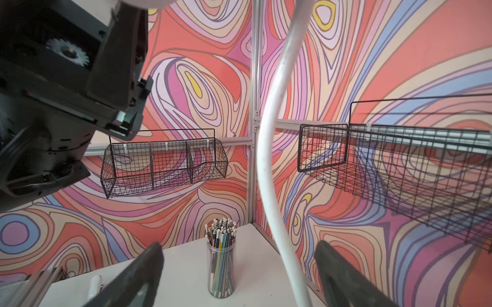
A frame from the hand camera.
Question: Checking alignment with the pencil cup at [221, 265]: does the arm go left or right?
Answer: From what I can see, left.

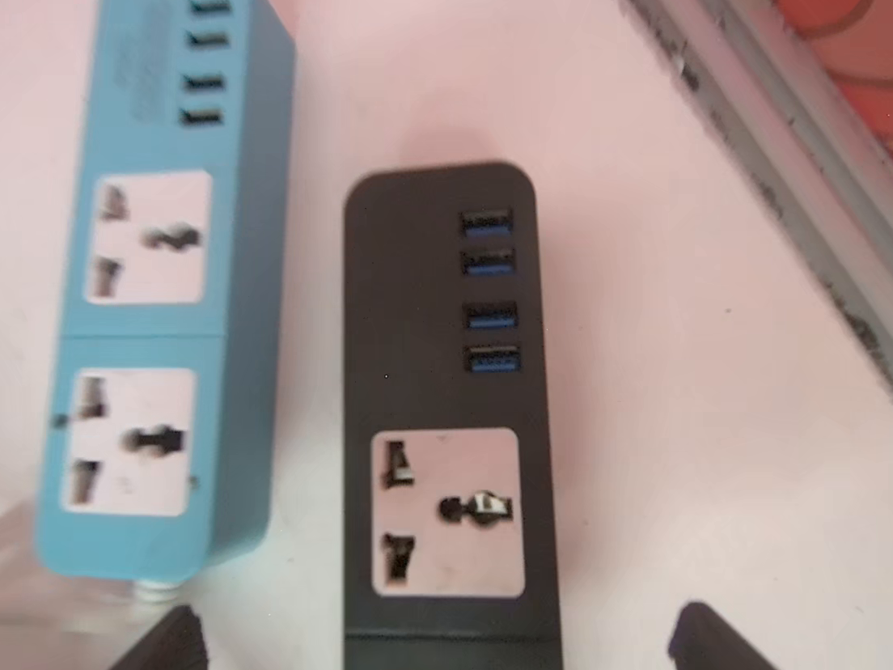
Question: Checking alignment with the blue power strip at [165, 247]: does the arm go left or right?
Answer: From what I can see, left.

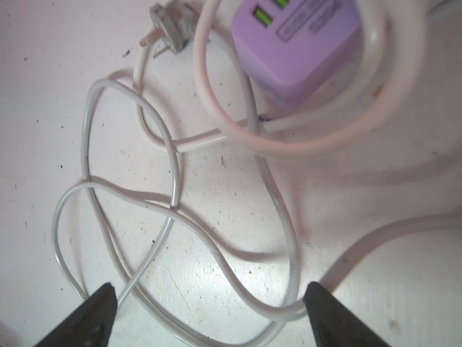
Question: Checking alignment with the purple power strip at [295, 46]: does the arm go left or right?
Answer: From what I can see, right.

